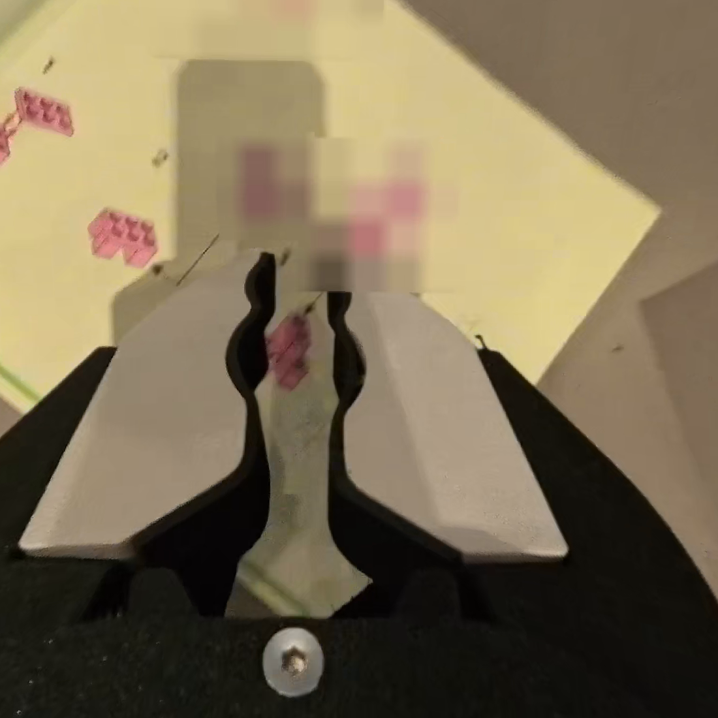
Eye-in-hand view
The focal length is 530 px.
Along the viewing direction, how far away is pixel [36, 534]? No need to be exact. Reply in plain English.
Seen from the camera, pixel [36, 534] lies at a depth of 0.06 m.
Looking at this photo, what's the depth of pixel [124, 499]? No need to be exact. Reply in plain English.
Pixel [124, 499] has a depth from the camera of 0.07 m.
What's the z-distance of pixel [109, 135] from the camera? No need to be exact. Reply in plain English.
The camera is separated from pixel [109, 135] by 0.15 m.
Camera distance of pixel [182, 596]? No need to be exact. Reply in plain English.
Pixel [182, 596] is at a depth of 0.06 m.
